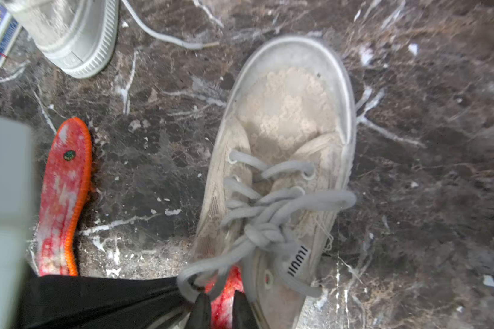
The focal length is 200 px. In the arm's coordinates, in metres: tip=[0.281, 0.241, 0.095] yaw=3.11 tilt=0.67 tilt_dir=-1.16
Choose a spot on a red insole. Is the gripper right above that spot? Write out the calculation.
Red insole: at (227, 286)
Spot straight below the gripper: (223, 295)
Error right in the picture ≈ 0.000 m
Error up in the picture ≈ 0.002 m
Picture right, in the arm's axes = (cos(yaw), sin(yaw)) = (cos(3.11), sin(3.11)) = (-1.000, 0.032)
Picture up, in the arm's axes = (-sin(yaw), cos(yaw)) = (-0.032, -1.000)
Move = error right × picture right + error up × picture up = 0.000 × (-1.000, 0.032) + 0.002 × (-0.032, -1.000) = (0.000, -0.002) m
Goal = tip + move = (0.281, 0.241) + (0.000, -0.002) = (0.281, 0.239) m
Length of the move = √(0.000² + (-0.002)²) = 0.002 m
Lined up (within 0.02 m)? 0.002 < 0.02, so yes
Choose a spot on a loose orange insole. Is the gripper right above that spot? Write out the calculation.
Loose orange insole: at (65, 192)
Spot straight below the gripper: (223, 295)
Error right in the picture ≈ -0.207 m
Error up in the picture ≈ 0.058 m
Picture right, in the arm's axes = (cos(yaw), sin(yaw)) = (cos(3.11), sin(3.11)) = (-1.000, 0.032)
Picture up, in the arm's axes = (-sin(yaw), cos(yaw)) = (-0.032, -1.000)
Move = error right × picture right + error up × picture up = -0.207 × (-1.000, 0.032) + 0.058 × (-0.032, -1.000) = (0.205, -0.065) m
Goal = tip + move = (0.281, 0.241) + (0.205, -0.065) = (0.486, 0.176) m
Length of the move = √(0.205² + (-0.065)²) = 0.215 m
Lined up (within 0.02 m)? 0.215 ≥ 0.02, so no
